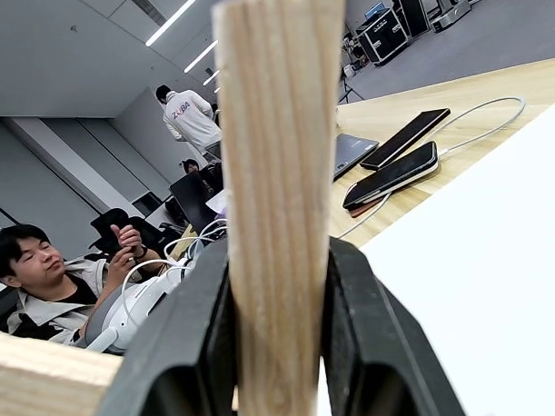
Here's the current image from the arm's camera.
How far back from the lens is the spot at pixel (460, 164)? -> 37 cm
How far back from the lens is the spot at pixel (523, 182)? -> 27 cm
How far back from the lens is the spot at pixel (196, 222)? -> 88 cm
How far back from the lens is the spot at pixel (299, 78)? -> 6 cm
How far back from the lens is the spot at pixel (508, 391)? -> 15 cm
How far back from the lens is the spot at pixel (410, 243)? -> 30 cm
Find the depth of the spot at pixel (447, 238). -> 27 cm
